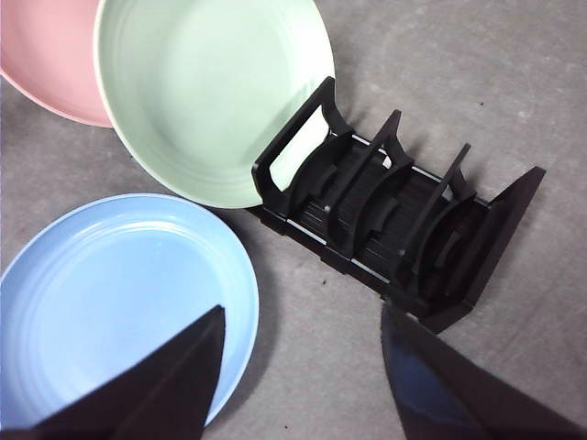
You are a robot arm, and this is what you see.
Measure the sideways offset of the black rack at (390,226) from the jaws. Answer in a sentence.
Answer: The TCP must translate sideways to align with the black rack, by 7.4cm right.
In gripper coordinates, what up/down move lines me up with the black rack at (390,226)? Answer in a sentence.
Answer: The TCP, moving up or down in the gripper frame to center on the black rack at (390,226), needs to go 5.9cm down.
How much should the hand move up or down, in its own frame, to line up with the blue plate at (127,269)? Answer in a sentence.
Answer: The up/down move of the end effector in its own frame that lines it up with the blue plate at (127,269) is 8.7cm down.
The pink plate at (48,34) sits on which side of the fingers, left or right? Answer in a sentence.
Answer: Relative to the gripper, the pink plate at (48,34) is on the left.
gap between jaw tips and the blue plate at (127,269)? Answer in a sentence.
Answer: The Euclidean distance from the gripper fingertips to the blue plate at (127,269) is 25.3cm.
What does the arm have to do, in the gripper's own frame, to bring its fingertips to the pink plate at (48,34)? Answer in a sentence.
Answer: The TCP reaches the pink plate at (48,34) after a tool-frame translation of 21.0cm left, 9.1cm up and 27.2cm forward.
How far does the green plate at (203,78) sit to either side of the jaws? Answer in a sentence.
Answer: For the fingers to line up with the green plate at (203,78), the hand should shift 7.6cm left.
